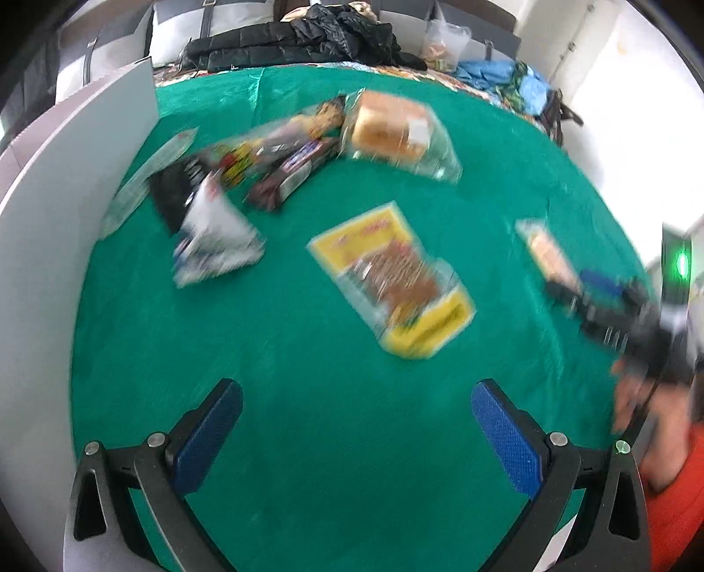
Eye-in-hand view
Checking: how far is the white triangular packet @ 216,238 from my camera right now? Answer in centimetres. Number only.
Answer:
12.9
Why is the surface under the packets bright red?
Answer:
It isn't red; the surface under the packets is green.
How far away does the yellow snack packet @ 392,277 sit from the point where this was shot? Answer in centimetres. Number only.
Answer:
17.4
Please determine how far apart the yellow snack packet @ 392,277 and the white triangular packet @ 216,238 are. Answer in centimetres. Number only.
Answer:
11.0
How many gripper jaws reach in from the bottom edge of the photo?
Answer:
Two jaws
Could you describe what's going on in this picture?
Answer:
Several packaged items, many in clear or yellow wrapping, are spread over a green surface, with a large white container at the left. Gripper jaws reach in from the bottom, and a hand is near another device at the right. Some dark and blue fabric is piled at the far side.
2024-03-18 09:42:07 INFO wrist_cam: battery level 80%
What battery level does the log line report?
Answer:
80%
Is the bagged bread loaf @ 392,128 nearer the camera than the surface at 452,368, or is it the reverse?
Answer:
surface at 452,368
